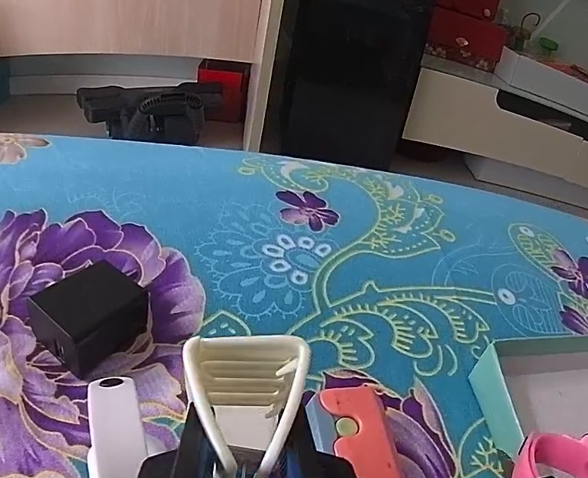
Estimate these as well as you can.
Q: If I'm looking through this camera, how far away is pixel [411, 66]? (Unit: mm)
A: Approx. 1175 mm
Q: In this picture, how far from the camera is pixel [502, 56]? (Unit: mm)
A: Approx. 1329 mm
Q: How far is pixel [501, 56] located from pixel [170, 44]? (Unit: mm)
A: Approx. 1031 mm
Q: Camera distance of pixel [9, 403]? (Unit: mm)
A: Approx. 175 mm
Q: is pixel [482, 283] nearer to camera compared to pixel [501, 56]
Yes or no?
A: Yes
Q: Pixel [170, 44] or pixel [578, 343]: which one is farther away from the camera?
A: Pixel [170, 44]
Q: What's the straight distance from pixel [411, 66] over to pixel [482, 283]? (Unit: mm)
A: Approx. 1011 mm
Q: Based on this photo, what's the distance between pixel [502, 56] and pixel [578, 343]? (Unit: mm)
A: Approx. 1358 mm
